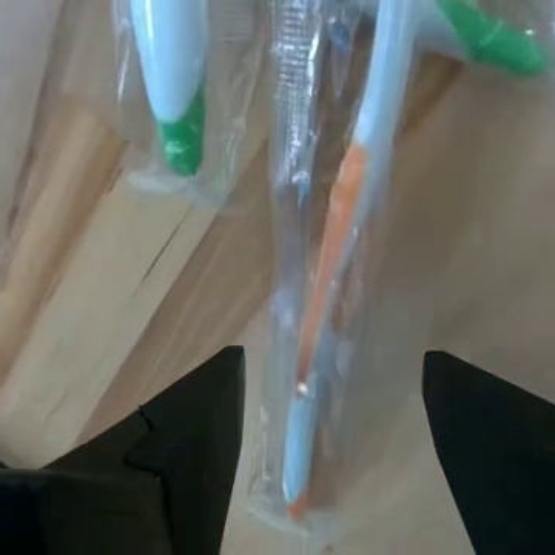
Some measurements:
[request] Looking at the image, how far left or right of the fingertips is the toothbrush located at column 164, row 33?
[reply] Left 0.029 meters
